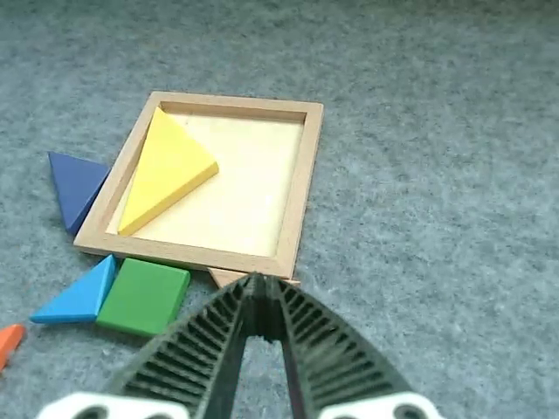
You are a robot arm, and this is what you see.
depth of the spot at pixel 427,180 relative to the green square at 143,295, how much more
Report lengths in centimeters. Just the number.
3.6

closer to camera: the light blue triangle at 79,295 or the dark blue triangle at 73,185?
light blue triangle

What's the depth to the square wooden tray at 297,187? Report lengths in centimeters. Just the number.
22.4

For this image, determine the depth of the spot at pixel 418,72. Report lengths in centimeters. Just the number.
27.8

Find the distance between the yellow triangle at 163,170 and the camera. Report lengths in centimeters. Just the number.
23.3

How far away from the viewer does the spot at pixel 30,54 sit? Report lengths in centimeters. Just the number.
32.0

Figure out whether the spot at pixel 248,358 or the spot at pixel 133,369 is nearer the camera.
spot at pixel 133,369

